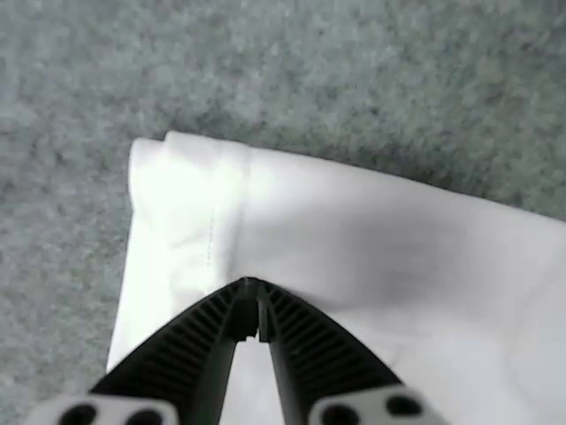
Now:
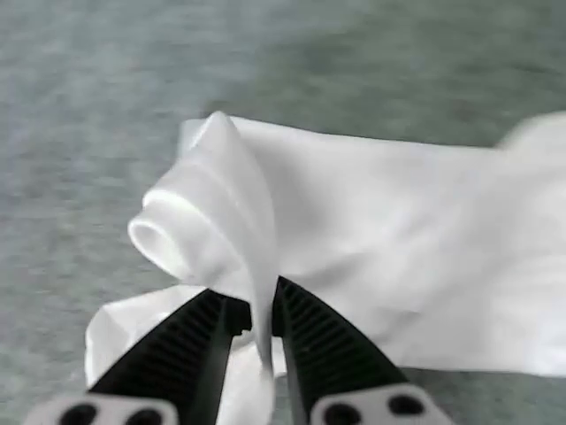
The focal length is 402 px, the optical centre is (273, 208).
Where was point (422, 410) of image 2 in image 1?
on the gripper
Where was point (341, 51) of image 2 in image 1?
out of view
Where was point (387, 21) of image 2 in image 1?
out of view
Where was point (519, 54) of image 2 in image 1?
out of view
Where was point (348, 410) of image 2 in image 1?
on the gripper
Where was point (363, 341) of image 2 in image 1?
on the gripper
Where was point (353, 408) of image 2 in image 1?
on the gripper
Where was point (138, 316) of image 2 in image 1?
hidden
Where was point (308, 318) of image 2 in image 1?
on the gripper
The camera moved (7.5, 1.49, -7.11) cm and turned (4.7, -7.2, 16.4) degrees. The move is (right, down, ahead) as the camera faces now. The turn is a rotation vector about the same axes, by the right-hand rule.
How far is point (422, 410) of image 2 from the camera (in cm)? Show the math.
In image 1: it moves with the camera, so can't triangulate
Depth by eye: about 7.2 cm
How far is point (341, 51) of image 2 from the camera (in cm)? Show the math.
In image 1: out of view, so can't triangulate
Depth by eye: about 15.3 cm
